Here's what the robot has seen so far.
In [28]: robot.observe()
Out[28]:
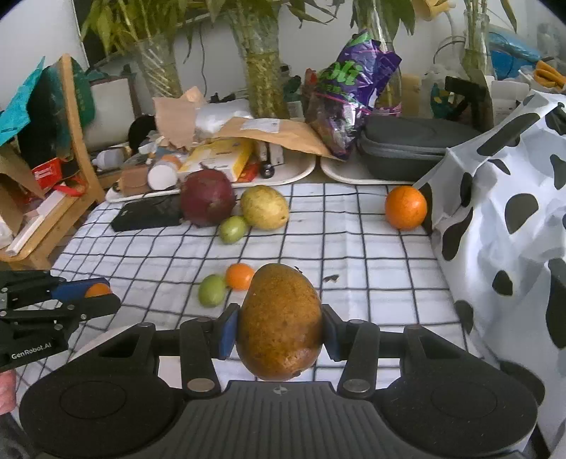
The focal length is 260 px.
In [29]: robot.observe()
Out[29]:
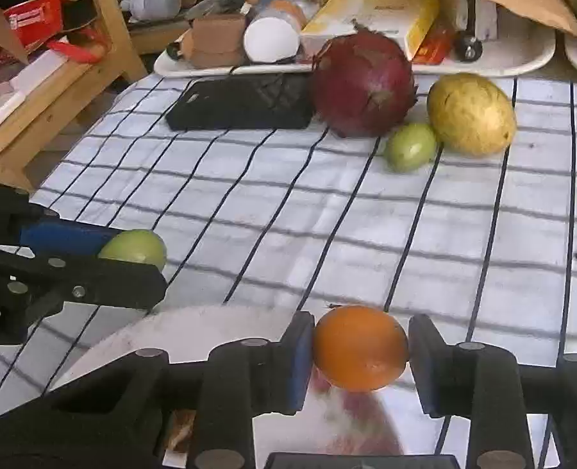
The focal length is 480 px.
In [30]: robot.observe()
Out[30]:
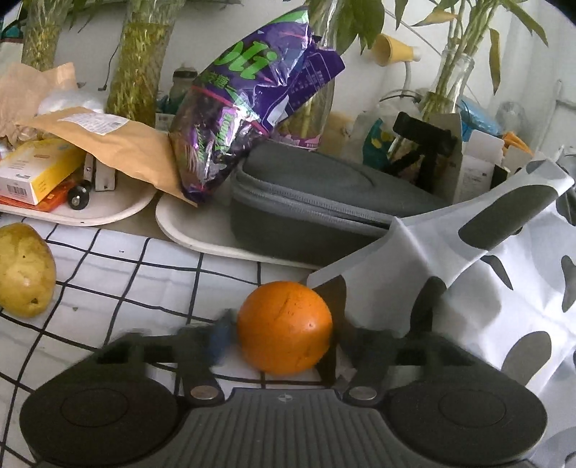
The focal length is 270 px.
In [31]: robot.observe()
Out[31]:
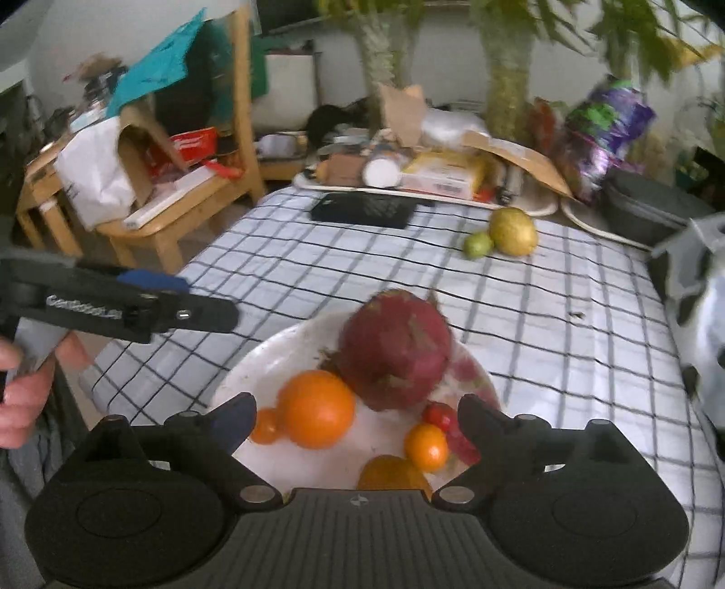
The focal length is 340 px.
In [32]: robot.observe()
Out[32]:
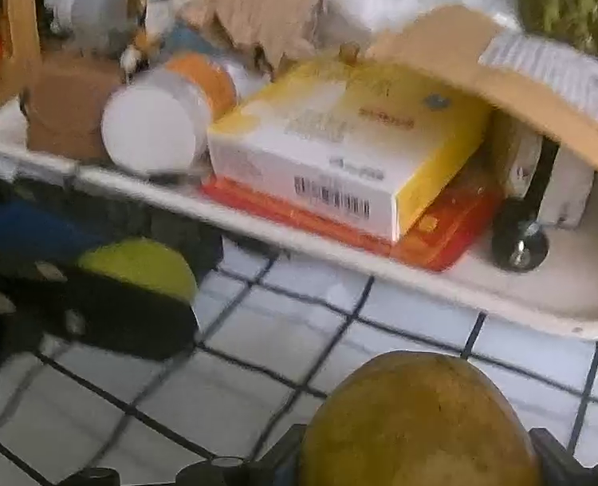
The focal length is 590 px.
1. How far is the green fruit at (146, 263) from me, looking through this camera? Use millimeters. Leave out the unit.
159
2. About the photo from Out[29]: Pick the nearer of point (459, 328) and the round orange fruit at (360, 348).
round orange fruit at (360, 348)
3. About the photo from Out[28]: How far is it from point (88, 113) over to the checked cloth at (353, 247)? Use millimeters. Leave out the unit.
991
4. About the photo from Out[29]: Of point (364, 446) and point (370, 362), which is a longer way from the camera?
point (364, 446)
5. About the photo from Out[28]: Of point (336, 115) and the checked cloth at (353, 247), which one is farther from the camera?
point (336, 115)
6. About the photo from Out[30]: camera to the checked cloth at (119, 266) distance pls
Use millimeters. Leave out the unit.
169
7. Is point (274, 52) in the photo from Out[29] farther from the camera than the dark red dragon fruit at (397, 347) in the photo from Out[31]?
Yes.
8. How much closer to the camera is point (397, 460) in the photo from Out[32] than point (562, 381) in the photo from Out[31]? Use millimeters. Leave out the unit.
135
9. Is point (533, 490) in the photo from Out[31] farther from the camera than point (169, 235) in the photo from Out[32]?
No.
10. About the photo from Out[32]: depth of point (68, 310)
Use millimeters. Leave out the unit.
121
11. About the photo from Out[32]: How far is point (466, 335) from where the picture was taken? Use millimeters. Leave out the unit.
215
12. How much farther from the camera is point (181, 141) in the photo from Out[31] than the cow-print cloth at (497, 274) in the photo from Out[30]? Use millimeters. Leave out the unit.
676
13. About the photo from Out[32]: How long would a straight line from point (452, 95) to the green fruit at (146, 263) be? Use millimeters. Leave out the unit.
192
